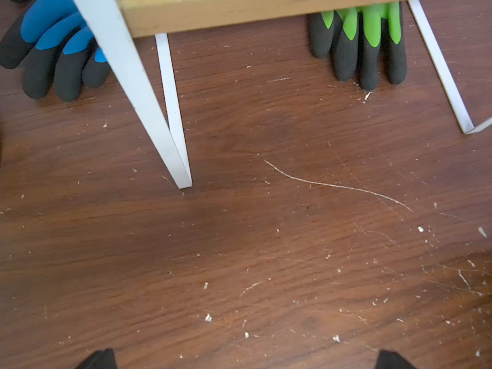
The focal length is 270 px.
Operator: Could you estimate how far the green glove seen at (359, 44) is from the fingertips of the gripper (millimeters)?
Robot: 294 millimeters.
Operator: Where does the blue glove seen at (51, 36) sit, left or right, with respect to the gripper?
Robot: Left.
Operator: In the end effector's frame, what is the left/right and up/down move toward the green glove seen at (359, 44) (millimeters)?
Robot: 121 millimeters right, 97 millimeters up.
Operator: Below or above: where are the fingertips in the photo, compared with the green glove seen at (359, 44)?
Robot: Below.
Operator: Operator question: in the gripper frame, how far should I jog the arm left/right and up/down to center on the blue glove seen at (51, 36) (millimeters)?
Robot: 170 millimeters left, 102 millimeters up.
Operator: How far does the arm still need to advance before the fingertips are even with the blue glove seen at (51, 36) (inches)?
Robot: 8.8 inches.
